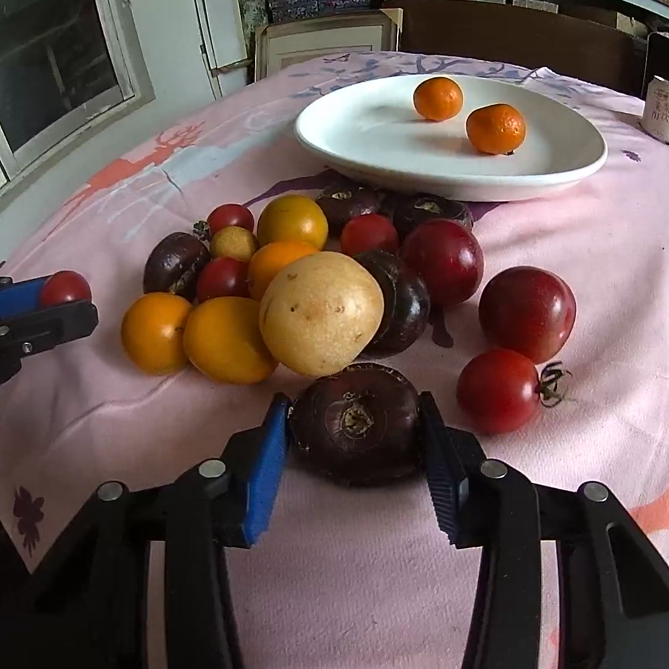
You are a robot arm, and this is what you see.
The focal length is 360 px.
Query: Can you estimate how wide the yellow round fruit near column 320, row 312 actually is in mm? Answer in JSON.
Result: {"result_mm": 37}
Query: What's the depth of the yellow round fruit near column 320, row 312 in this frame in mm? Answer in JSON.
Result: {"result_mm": 105}
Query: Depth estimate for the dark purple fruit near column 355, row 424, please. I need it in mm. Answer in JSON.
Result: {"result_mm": 107}
